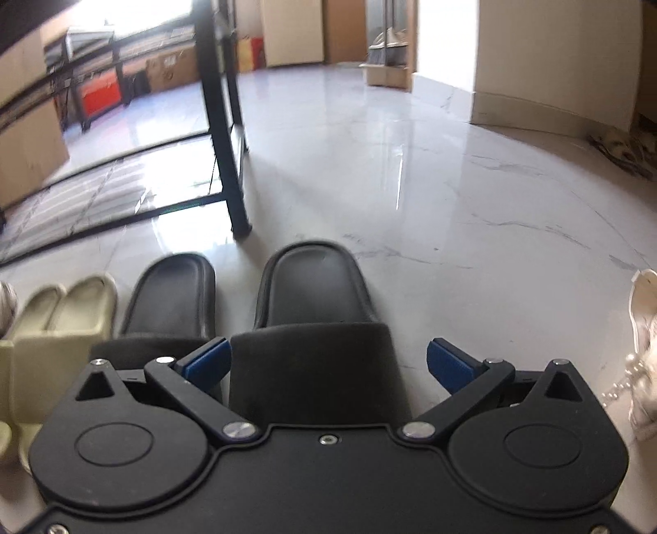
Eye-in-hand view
Can the camera see the black metal shoe rack right now? (Y/N)
=> Y
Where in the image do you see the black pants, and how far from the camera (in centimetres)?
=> No black pants in view, so I can't say.
Between point 376,434 and point 399,42, how far is it?
=> About 134.5 centimeters.
Measured from the camera, is point 377,500 farther than point 193,155? (Y/N)
=> N
